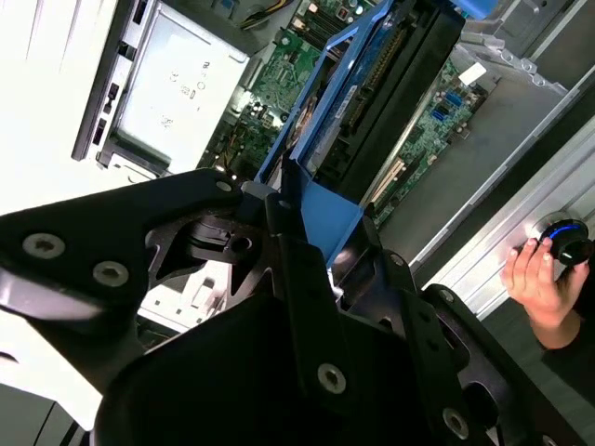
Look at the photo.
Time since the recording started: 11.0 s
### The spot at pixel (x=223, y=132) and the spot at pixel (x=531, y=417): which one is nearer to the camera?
The spot at pixel (x=531, y=417).

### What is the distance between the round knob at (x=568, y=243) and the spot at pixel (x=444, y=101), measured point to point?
26.8 cm.

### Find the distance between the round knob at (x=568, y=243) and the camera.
49.9 cm.

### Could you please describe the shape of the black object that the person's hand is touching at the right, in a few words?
Round, like a knob.

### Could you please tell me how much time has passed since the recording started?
11.0 s

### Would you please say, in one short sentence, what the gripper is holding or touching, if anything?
The gripper appears to be holding a blue and black computer part.

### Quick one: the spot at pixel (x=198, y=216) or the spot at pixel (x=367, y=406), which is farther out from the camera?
The spot at pixel (x=198, y=216).

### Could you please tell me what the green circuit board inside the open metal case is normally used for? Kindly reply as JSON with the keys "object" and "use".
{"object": "green circuit board", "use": "connecting electronic components so that they can work together"}

